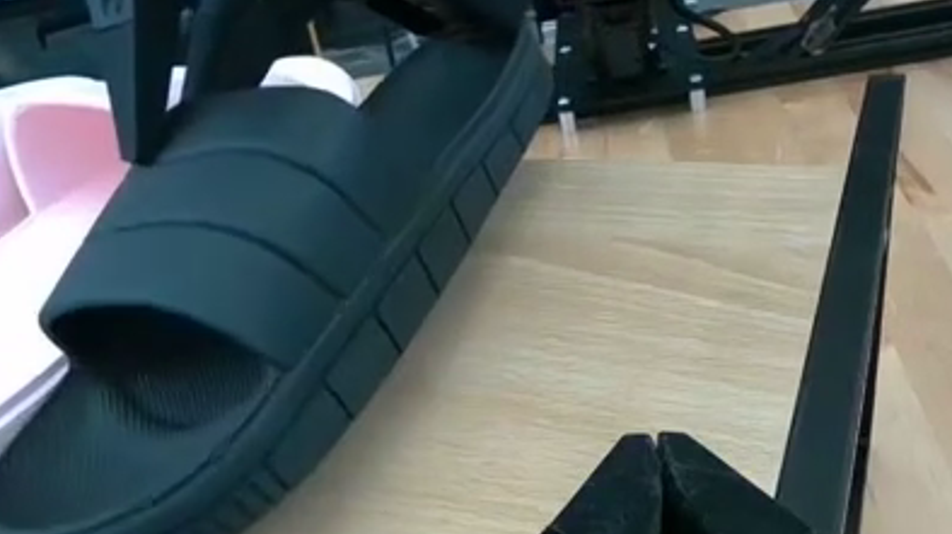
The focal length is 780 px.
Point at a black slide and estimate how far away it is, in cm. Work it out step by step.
Location: (252, 283)
Endpoints: (114, 200), (384, 379)
Apparent span = sqrt((384 - 114)**2 + (379 - 200)**2) = 324 px
True span ~ 8.2 cm
Distance from the camera = focal length * true span / apparent span = 780 * 8.2 / 324 = 19.7 cm
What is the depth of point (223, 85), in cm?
22.2
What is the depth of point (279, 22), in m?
0.228
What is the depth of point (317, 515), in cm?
19.6
